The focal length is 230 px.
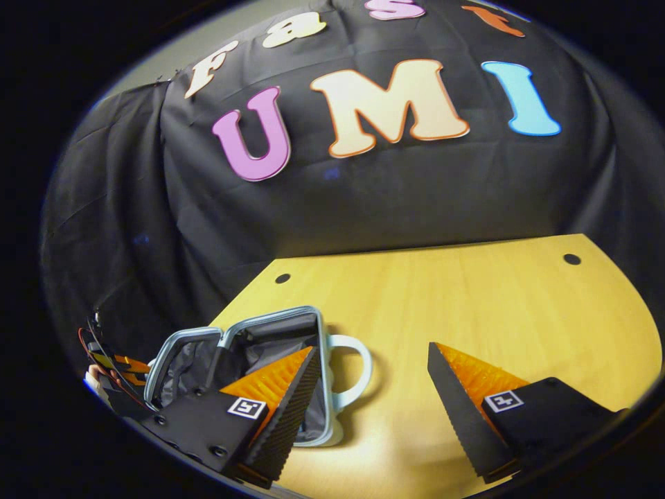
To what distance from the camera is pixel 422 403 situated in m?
0.228

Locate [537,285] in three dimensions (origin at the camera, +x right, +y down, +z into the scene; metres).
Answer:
(0.442, 0.086, 0.324)

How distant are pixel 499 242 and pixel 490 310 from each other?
12.35 inches

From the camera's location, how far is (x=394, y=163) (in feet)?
1.710

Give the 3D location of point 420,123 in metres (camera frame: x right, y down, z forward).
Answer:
(0.206, -0.371, 0.452)

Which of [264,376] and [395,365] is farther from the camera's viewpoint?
[395,365]

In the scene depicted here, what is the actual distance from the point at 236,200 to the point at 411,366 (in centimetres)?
74.8

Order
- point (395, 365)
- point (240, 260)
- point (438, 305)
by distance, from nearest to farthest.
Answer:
point (395, 365) → point (438, 305) → point (240, 260)

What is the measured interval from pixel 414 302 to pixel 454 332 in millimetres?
123

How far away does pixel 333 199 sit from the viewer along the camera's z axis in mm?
622

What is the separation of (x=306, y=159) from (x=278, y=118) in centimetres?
17.3

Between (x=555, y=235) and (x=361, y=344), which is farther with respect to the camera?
(x=555, y=235)

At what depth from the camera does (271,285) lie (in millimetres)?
684

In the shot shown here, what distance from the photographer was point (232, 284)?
92.4cm

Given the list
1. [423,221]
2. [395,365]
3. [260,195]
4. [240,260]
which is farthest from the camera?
[240,260]

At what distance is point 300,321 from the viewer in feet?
1.338

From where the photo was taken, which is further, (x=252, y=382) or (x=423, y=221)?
(x=423, y=221)

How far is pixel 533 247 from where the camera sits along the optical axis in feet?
1.440

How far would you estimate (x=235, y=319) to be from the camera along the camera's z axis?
56.2cm

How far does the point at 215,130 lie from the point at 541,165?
1.045 metres

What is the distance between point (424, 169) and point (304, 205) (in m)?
0.362

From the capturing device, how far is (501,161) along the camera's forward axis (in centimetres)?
41.7

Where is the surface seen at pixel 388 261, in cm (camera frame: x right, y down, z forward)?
(15.9, 3.9, 61.2)
